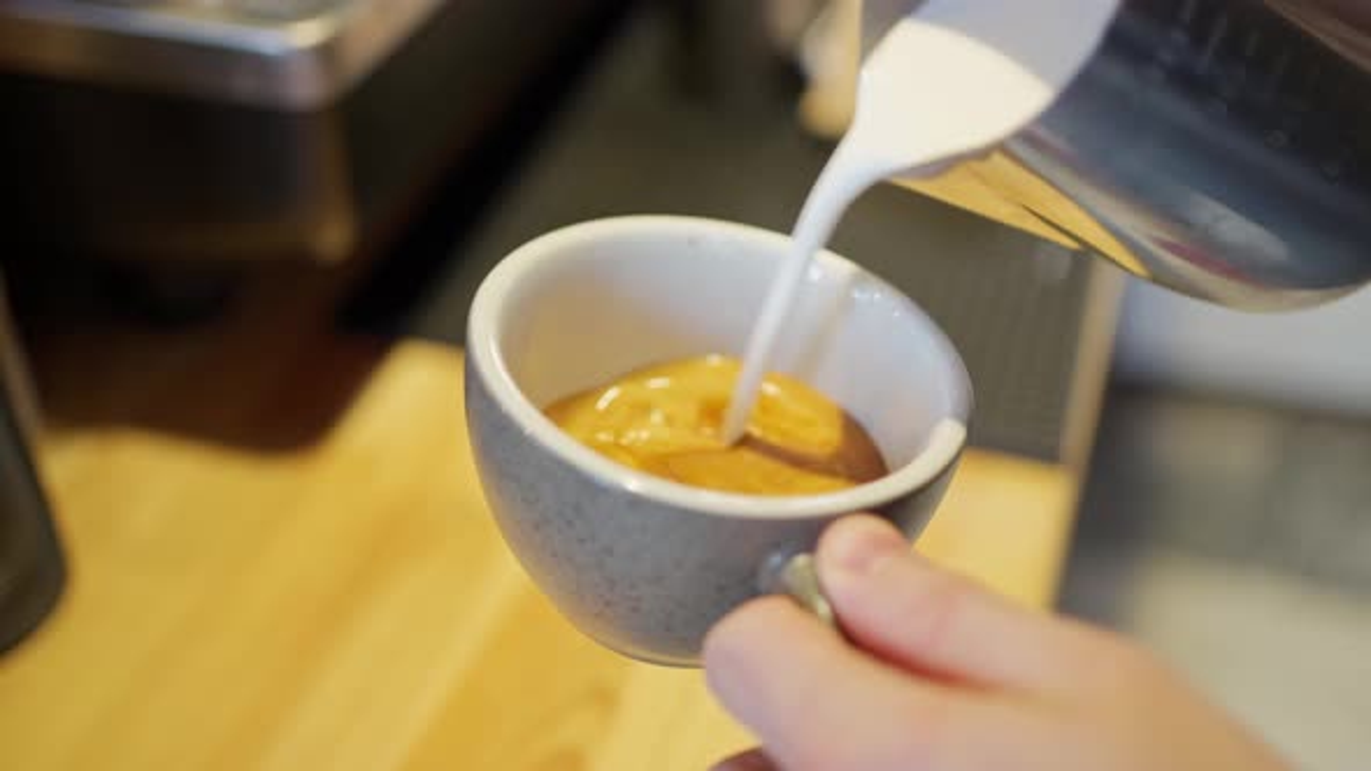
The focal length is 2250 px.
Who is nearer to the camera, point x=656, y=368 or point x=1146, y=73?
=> point x=1146, y=73
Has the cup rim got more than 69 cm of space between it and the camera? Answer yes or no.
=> no
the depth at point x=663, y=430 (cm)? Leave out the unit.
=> 44.3
